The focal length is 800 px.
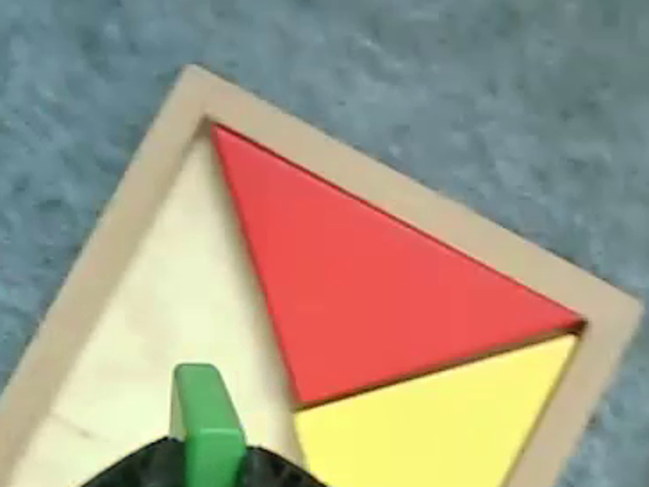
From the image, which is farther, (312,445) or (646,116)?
(646,116)

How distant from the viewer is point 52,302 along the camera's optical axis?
194 millimetres

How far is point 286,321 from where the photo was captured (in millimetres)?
187

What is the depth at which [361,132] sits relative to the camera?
0.676 feet

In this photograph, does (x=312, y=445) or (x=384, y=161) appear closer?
(x=312, y=445)

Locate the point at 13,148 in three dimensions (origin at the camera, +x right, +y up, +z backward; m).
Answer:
(-0.078, 0.024, -0.200)

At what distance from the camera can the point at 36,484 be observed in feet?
0.61

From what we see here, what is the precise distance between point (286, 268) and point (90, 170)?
5.6cm

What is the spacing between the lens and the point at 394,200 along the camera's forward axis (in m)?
0.19

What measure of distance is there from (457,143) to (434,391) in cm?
6.3

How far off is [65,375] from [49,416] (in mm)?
11

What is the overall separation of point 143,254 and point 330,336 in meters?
0.05

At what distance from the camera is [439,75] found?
0.687ft

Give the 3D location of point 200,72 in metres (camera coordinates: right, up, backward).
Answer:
(-0.030, 0.041, -0.197)

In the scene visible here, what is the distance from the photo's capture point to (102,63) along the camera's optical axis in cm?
20.4

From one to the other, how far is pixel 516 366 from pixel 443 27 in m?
0.09

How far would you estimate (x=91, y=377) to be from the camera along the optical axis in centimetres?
18.9

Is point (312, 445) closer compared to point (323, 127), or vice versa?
point (312, 445)

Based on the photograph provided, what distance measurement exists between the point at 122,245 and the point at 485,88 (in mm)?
98

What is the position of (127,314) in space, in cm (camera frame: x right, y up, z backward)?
(-4.8, -1.7, -19.2)

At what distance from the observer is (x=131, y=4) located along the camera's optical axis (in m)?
0.21
